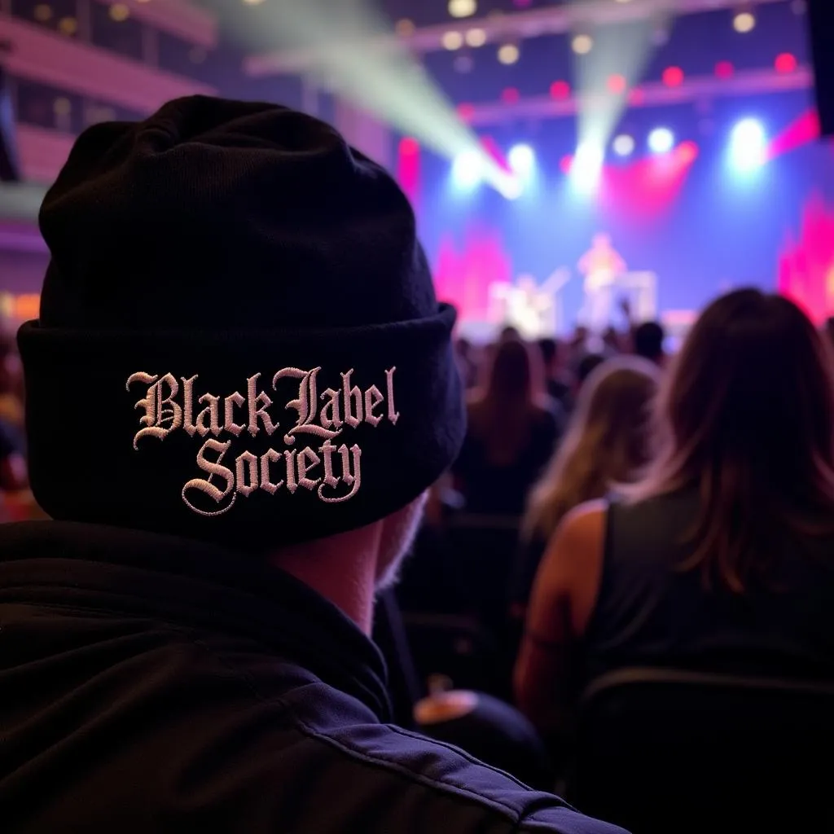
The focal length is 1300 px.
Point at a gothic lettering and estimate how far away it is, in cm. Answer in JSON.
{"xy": [256, 417], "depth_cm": 63.2}
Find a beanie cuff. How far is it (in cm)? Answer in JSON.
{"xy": [242, 427], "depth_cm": 63.1}
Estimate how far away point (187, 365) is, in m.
0.622
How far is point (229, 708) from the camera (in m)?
0.560
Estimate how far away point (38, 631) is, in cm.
56.6
